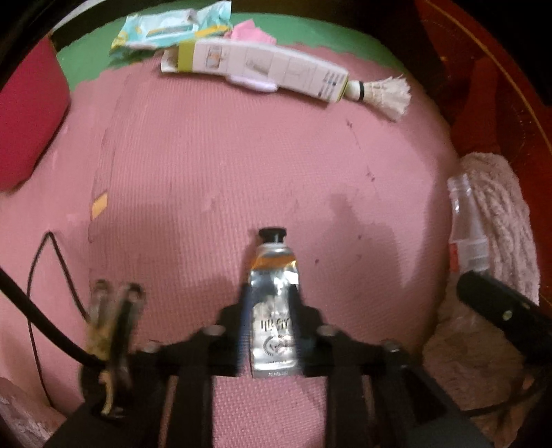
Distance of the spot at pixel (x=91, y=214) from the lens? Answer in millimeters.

146 mm

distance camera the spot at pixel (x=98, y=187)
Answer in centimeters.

15.2 cm

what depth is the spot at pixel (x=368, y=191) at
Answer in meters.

0.184 m

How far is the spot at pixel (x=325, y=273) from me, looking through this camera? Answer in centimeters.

16.1 cm

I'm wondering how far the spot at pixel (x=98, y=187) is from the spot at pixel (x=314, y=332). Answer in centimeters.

21.4 cm

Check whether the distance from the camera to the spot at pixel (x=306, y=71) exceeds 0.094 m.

yes

